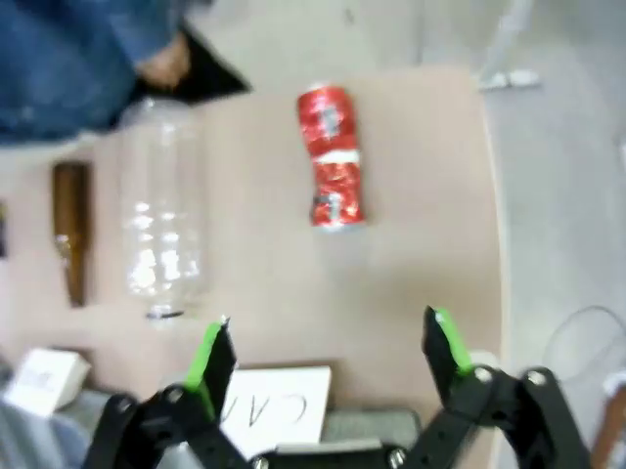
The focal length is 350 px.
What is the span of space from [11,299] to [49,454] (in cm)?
29.0

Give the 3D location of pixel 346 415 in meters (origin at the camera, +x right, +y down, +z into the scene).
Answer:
(0.032, 0.163, 0.308)

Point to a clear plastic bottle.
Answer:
[161, 230]

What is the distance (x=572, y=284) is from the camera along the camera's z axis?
40.76 inches

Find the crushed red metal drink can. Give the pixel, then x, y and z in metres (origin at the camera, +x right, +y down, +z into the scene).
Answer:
[332,157], at (0.017, -0.073, 0.304)

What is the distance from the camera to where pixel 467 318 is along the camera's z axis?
320 millimetres

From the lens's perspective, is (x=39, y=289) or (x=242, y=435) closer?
(x=242, y=435)

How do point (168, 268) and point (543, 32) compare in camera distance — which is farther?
point (543, 32)

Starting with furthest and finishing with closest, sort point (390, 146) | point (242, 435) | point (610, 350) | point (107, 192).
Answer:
point (610, 350) → point (107, 192) → point (390, 146) → point (242, 435)

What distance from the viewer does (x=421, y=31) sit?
45.07 inches

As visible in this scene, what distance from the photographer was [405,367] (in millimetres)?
331

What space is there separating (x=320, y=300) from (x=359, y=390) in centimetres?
10.2

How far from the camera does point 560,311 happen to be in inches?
41.16

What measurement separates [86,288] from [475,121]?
20.32 inches

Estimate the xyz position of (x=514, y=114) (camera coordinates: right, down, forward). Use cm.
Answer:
(71.8, -45.5, 107.9)

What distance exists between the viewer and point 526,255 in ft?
3.531

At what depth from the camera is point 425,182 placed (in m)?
0.330

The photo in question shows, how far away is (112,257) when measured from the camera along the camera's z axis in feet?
1.334

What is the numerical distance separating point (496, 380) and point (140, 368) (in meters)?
0.428
